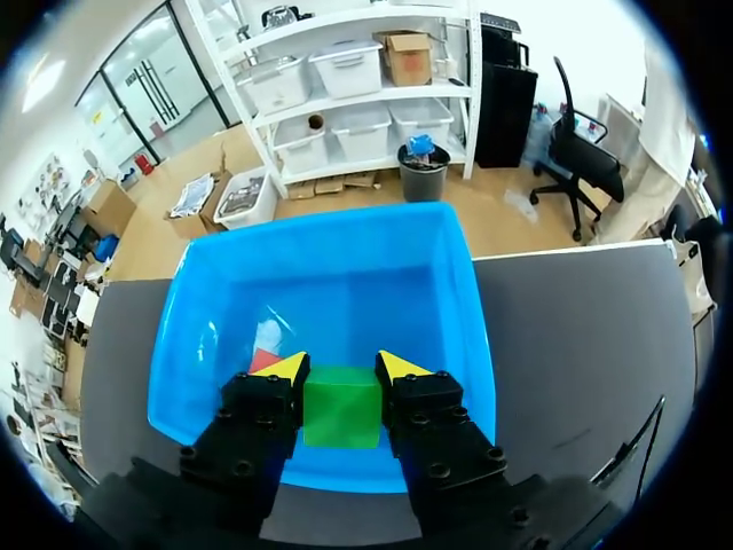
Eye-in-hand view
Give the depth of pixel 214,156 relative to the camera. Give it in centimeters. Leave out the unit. 199.7
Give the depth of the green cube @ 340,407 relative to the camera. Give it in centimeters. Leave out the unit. 8.3
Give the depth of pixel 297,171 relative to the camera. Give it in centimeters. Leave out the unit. 129.6
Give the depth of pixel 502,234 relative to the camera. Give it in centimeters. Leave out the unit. 102.3
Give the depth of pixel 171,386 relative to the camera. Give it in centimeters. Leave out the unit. 13.7
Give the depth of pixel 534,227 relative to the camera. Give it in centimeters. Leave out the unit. 101.0
